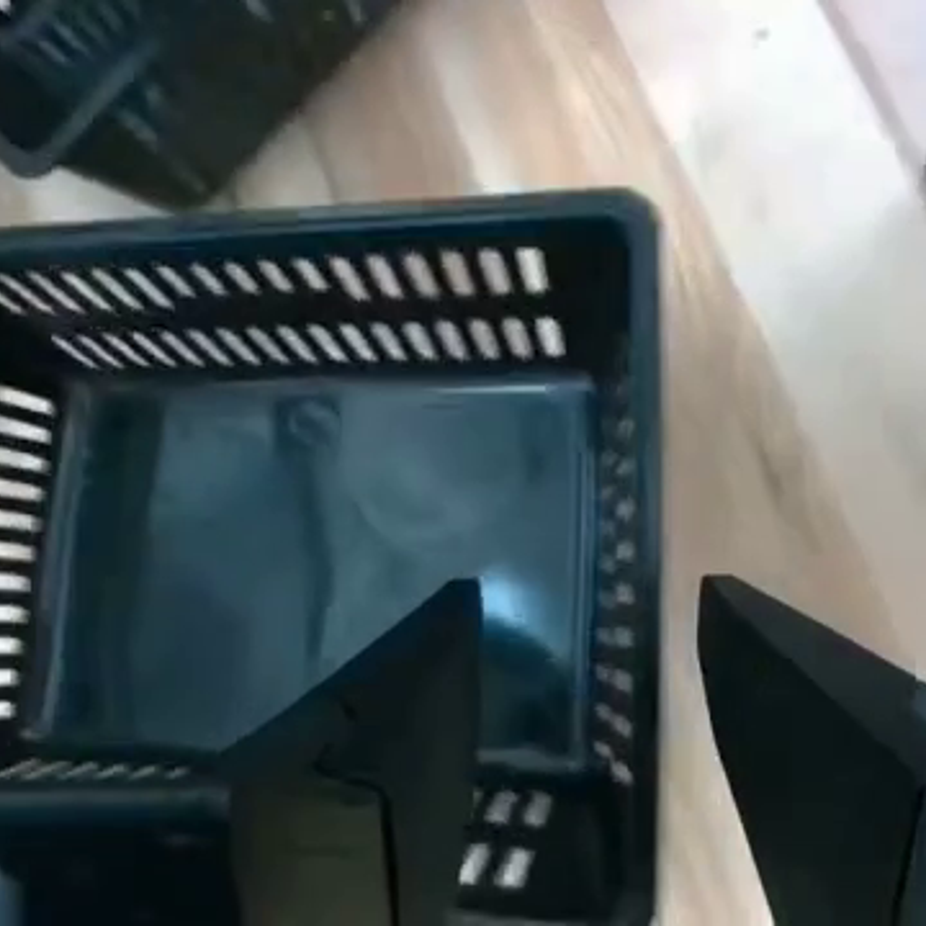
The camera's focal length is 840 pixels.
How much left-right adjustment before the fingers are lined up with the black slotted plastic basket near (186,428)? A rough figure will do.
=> left 9 centimeters
